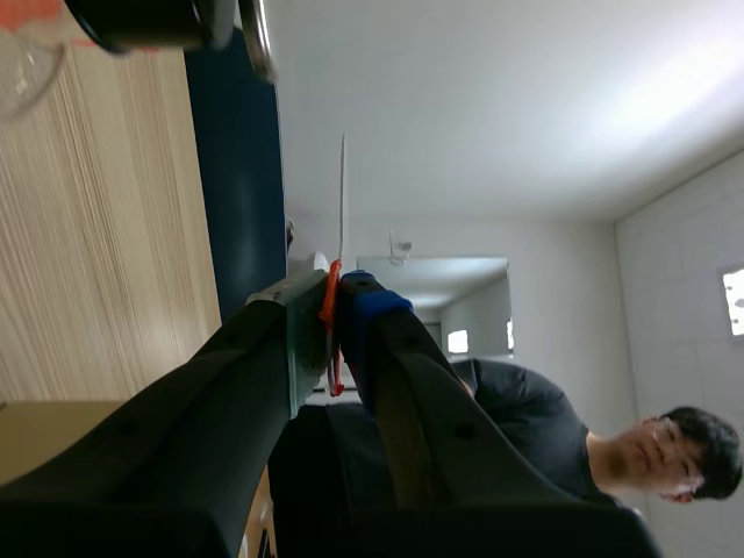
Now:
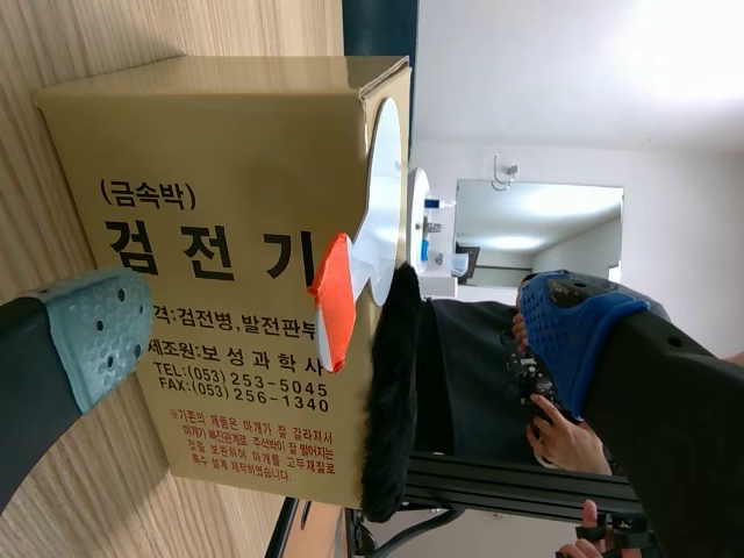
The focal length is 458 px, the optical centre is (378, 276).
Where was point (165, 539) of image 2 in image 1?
out of view
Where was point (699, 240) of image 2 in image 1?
[576, 296]
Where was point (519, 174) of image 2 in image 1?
[413, 251]
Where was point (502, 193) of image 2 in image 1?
[400, 266]
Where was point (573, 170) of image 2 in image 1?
[462, 241]
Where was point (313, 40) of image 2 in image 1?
[167, 261]
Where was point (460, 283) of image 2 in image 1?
hidden
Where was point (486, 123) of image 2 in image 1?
[378, 205]
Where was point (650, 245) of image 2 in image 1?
[537, 305]
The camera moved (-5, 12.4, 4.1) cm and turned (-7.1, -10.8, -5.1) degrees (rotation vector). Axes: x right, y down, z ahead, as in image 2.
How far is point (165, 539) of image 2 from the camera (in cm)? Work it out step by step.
Match in image 1: out of view, so can't triangulate
Depth by eye ≈ 22.8 cm
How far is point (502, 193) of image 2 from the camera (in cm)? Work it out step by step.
Match in image 1: (400, 266)
Lens distortion: small
Corrected for the turn = (400, 266) rotated by (7.1, 10.8, 5.1) degrees = (493, 214)
Shift in y = 214 - 193 = 21 px
Pixels from centre = 214 - 276 = -62 px
Depth = (focal length × move down - pixels from centre × move ahead) / shift = (458 × 12.4 - (-62) × 4.1) / 21 = (5679.2 - (-254.2)) / 21 = 5933.4 / 21 = 282.5 cm
